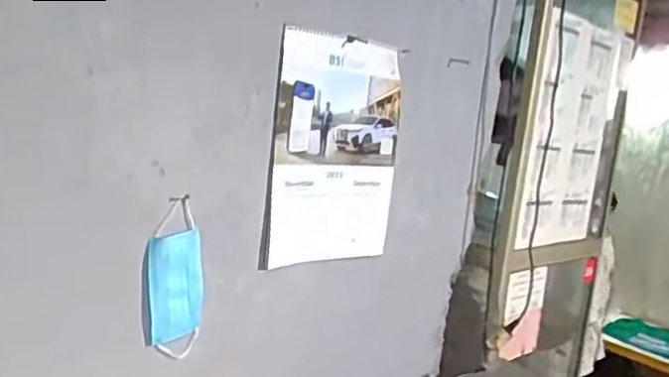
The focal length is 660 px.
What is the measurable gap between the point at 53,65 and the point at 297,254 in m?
0.544

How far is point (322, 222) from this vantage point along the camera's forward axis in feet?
4.102

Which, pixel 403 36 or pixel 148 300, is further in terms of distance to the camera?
pixel 403 36

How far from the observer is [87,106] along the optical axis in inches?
35.83

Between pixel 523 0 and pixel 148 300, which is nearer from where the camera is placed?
pixel 148 300

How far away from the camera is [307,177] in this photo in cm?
121.7

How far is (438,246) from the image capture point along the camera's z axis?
5.273 feet

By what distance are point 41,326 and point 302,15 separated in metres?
0.640

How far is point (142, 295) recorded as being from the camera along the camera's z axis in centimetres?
102.0

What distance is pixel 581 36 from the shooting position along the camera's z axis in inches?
68.38

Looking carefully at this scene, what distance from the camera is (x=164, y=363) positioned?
1065mm

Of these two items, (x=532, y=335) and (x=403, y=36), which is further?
(x=532, y=335)

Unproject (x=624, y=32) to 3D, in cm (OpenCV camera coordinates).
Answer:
(83.6, -45.0, 191.5)

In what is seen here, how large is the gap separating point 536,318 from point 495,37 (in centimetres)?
75.6

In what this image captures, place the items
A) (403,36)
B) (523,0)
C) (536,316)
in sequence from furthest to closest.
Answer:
(536,316)
(523,0)
(403,36)

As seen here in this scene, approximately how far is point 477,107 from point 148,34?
35.27 inches

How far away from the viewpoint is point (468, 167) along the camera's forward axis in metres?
1.627

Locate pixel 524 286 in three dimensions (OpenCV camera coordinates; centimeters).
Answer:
(46.3, 23.8, 162.1)

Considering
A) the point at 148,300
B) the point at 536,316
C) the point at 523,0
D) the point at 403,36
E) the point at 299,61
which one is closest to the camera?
the point at 148,300

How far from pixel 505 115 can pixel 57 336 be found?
112.6 cm

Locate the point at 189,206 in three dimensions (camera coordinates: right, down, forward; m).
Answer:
(-0.230, 0.029, 1.052)

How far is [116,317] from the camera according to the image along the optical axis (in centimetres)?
99.8

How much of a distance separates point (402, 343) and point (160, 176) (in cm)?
86.9
